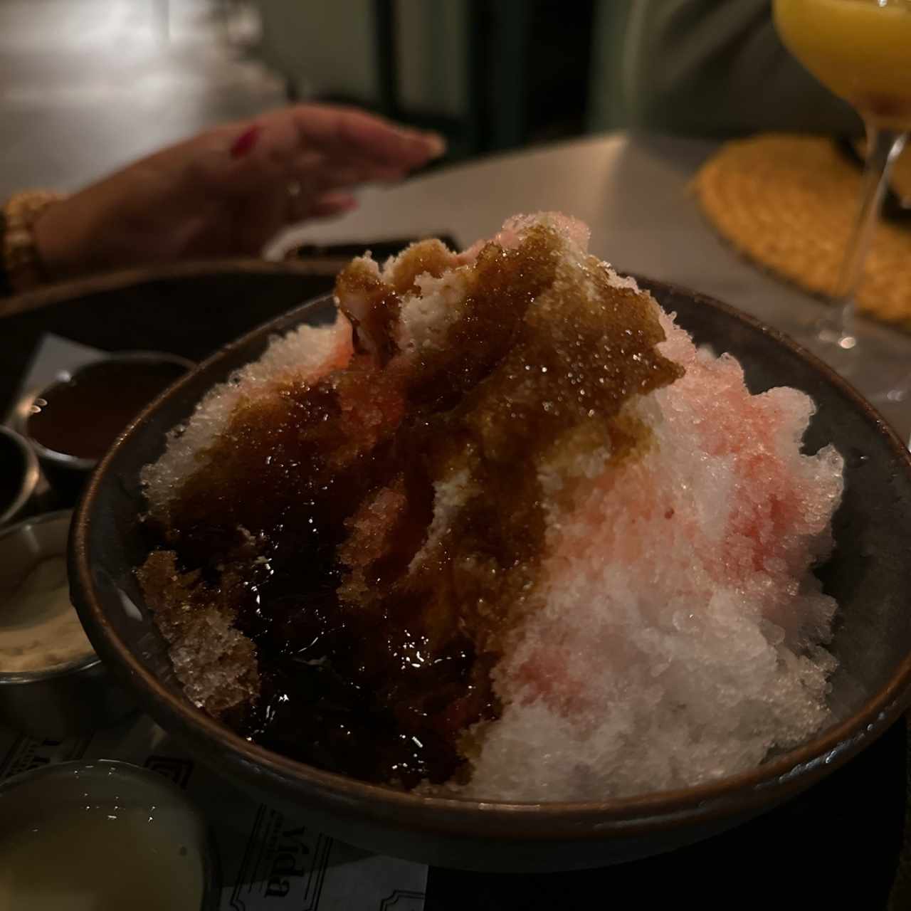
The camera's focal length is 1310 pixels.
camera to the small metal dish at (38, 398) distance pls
38.9 centimeters

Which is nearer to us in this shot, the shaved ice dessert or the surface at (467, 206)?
the shaved ice dessert

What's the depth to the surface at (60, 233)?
44.5 centimeters

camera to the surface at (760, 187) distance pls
51.2 centimeters

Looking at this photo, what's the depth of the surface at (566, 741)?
25.2 centimeters

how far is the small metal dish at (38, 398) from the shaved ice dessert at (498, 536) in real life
18.9 centimeters

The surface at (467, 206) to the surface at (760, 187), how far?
11.5 centimeters

